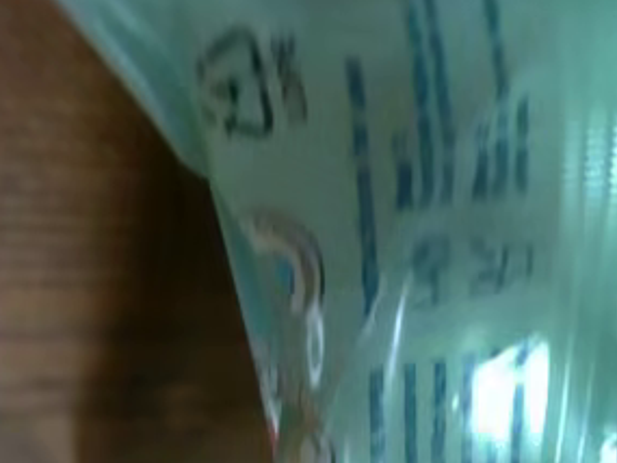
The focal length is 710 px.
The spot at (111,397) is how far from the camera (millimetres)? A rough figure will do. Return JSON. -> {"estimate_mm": 103}
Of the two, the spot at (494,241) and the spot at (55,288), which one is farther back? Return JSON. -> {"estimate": "spot at (55,288)"}
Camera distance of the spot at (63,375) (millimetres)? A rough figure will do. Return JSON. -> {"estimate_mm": 101}
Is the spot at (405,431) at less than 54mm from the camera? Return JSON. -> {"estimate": false}
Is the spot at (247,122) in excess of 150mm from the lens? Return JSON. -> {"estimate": false}
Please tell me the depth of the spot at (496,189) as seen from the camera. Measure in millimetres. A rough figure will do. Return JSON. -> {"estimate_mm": 66}
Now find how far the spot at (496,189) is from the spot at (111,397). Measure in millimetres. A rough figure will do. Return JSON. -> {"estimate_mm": 65}
